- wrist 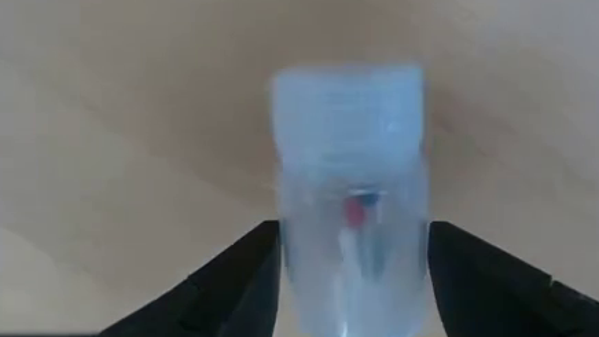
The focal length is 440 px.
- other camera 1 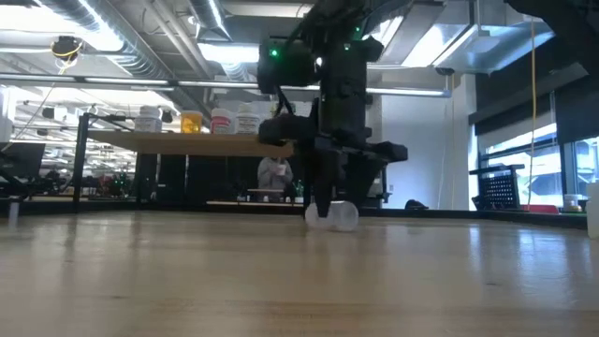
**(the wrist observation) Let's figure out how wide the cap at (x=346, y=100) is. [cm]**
3.8

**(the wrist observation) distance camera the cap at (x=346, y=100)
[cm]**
10.7

